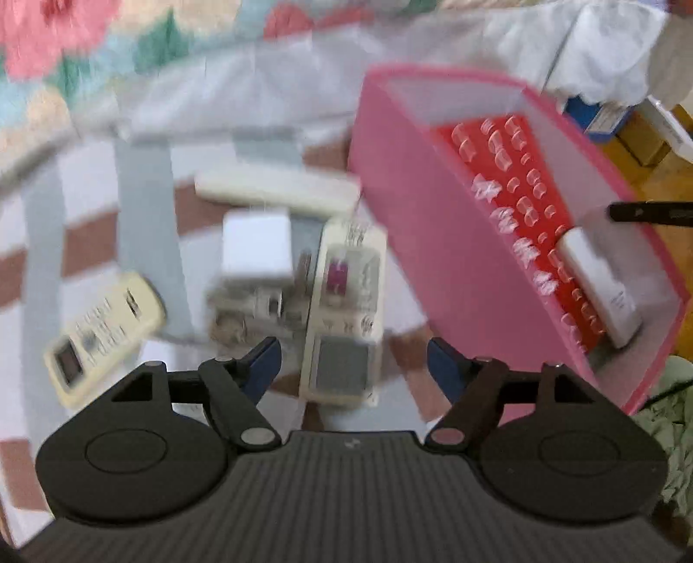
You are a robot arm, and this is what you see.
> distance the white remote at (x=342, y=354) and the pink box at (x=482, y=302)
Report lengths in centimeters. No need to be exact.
roughly 10 cm
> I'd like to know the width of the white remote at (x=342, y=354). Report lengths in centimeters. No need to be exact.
roughly 5 cm
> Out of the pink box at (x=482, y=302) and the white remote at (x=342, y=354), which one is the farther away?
the white remote
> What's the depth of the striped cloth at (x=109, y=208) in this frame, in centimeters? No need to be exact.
roughly 26 cm
